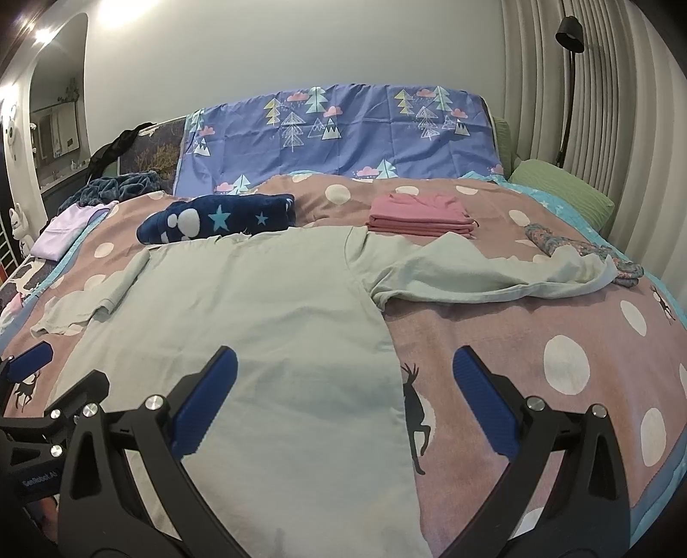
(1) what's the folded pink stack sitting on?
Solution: the polka-dot bed cover
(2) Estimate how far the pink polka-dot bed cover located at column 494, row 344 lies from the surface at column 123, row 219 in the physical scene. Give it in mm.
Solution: 948 mm
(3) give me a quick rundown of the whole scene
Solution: A pale long-sleeved garment is spread out on a bed with a pink polka-dot cover, with one sleeve reaching out to the right. Behind it are a folded navy star-print item and a folded pink stack, with a blue tree-print cloth draped at the back. Dark gripper parts with blue pads are in the foreground, and there are curtains and a black lamp on the right.
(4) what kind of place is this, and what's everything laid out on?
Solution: It's a bedroom, with the clothes laid out on a bed.
